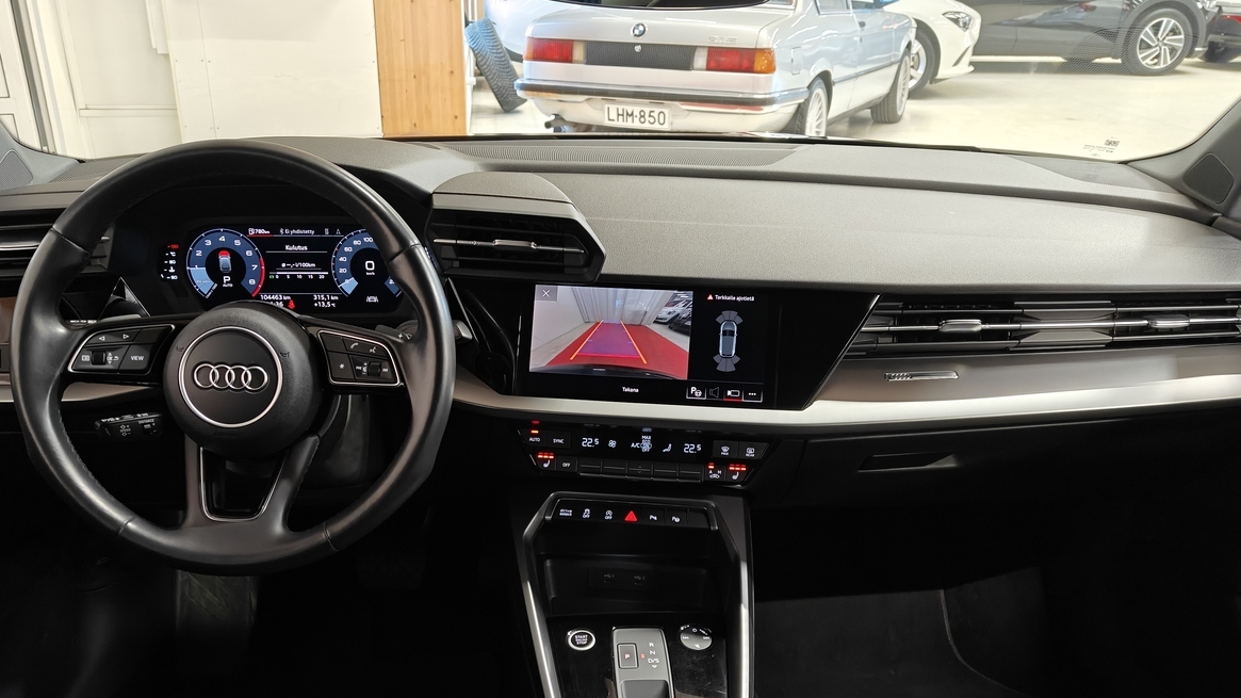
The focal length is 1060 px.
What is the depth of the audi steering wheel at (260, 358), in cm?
93.3
